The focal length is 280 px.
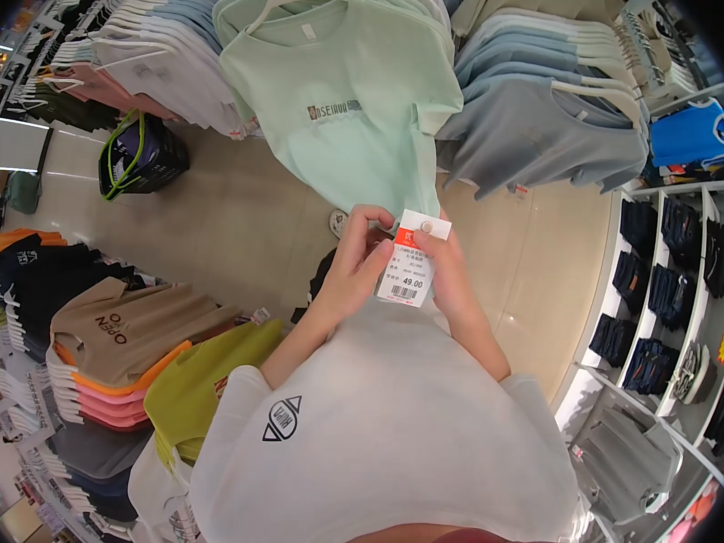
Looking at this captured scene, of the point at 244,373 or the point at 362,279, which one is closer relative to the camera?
the point at 362,279

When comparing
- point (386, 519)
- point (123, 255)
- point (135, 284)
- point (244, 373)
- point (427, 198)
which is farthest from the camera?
point (123, 255)

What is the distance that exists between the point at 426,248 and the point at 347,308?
0.100m

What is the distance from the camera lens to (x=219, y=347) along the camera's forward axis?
0.705 meters

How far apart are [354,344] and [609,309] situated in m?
1.665

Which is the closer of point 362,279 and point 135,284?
point 362,279

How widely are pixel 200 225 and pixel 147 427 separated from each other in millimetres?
1198

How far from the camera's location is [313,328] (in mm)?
301

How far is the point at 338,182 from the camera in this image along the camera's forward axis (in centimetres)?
43.8

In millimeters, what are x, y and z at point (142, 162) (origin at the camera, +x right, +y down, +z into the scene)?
(-1054, -547, 963)

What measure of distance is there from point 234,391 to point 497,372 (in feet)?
1.083

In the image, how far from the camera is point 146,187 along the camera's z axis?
1.150 meters

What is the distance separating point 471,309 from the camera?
26.2cm

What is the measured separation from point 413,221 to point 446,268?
0.049 m

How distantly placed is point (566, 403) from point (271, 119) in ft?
6.509

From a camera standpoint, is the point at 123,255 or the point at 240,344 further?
the point at 123,255

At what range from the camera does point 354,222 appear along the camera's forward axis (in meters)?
0.269

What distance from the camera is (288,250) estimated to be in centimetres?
141.0

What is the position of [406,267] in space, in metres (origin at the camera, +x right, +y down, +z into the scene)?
(0.041, -0.004, 0.254)

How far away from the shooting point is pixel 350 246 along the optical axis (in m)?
0.269

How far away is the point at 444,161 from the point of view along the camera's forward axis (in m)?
0.835

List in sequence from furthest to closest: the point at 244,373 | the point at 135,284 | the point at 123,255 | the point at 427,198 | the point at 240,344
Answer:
the point at 123,255, the point at 135,284, the point at 240,344, the point at 244,373, the point at 427,198

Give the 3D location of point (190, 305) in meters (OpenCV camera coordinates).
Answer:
(-0.665, 0.128, 0.929)
